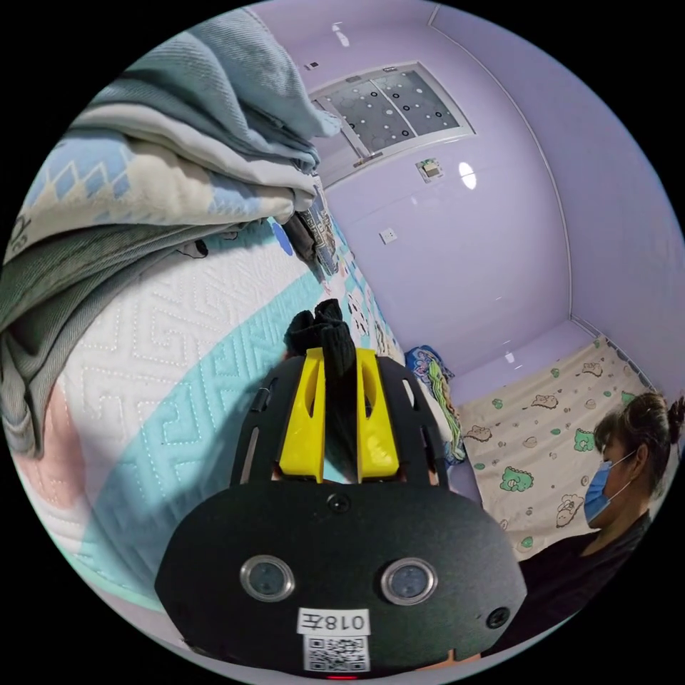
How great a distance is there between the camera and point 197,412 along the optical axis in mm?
116

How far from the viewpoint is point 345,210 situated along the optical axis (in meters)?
1.53

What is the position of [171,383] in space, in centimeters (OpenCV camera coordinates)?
(-11.8, 2.3, 10.5)

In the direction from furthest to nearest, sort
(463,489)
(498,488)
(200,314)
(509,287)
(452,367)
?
(452,367)
(509,287)
(463,489)
(498,488)
(200,314)

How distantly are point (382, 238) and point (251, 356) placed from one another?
1819 millimetres

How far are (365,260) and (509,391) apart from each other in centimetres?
204.9

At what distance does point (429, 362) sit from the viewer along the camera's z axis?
2.04m

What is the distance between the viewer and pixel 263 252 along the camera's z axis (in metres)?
0.30

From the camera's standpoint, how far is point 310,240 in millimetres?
447

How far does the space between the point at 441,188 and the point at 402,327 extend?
57.20 inches

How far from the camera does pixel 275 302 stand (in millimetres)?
282

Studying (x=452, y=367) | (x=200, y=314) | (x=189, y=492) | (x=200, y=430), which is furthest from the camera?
(x=452, y=367)

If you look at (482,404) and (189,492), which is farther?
(482,404)

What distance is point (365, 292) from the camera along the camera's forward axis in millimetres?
1480

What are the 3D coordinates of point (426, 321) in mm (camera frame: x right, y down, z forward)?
(875, -299, 2040)

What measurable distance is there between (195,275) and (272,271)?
0.554 ft

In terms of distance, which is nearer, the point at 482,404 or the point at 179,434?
the point at 179,434

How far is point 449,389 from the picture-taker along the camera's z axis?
7.450 ft

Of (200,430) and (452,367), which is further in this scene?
(452,367)

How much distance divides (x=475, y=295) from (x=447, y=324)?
448mm

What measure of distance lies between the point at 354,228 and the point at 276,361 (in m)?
1.77

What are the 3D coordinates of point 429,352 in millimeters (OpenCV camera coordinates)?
(960, 39, 2149)

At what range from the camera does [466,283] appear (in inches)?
70.31
